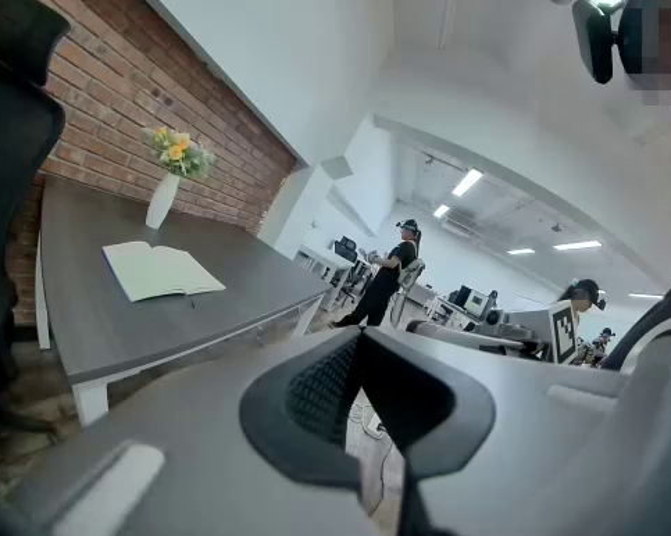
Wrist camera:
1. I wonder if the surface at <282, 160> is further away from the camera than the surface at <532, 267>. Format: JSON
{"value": false}
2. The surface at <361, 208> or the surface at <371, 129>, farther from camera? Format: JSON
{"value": "surface at <361, 208>"}
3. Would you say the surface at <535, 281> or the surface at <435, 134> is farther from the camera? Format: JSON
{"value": "surface at <535, 281>"}
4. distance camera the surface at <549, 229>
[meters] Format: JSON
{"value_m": 2.89}
